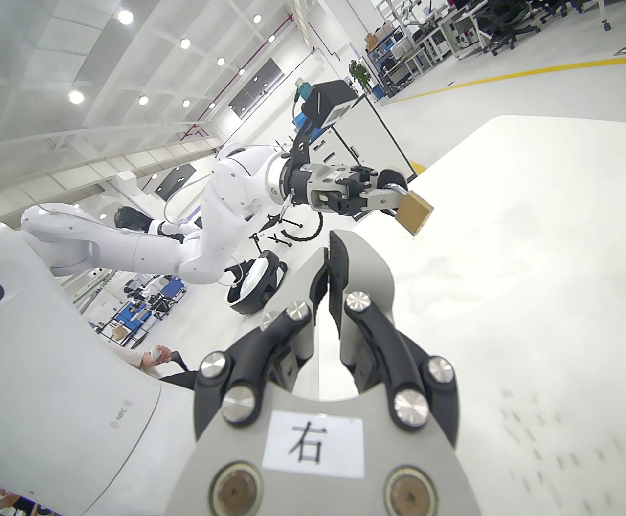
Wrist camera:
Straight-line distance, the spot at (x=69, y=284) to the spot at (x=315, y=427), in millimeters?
approx. 7486 millimeters

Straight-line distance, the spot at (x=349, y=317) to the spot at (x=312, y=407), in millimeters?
approx. 37 millimeters

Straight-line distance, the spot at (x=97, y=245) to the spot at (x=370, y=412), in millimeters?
approx. 599 millimeters

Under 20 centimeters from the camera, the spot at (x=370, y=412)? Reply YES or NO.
YES

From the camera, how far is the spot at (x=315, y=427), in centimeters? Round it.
approx. 6 centimeters

